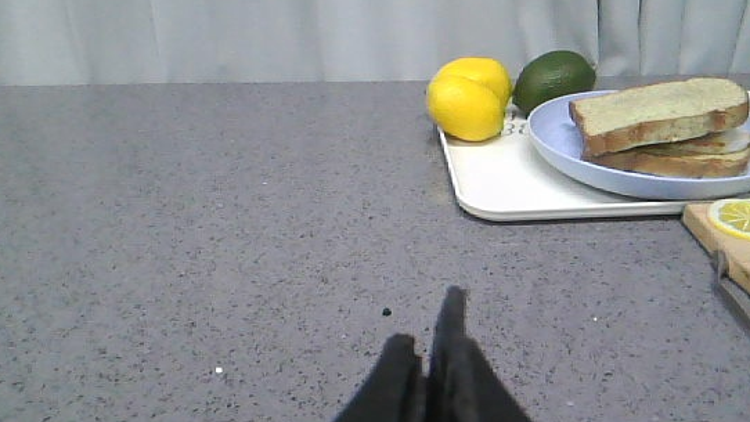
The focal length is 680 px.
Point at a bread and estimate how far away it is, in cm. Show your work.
Location: (660, 112)
Edge pixels: (578, 129), (748, 95)
Size in pixels = sqrt((748 - 578)^2 + (129 - 95)^2) = 173 px
Actual size ≈ 14.0 cm
Distance from the camera = focal length * actual size / size in pixels = 680 * 14.0 / 173 = 55.0 cm
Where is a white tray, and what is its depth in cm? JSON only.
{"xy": [502, 184], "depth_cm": 58.6}
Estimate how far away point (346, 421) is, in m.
0.090
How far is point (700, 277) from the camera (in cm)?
46.7
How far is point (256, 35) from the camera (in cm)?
79.5
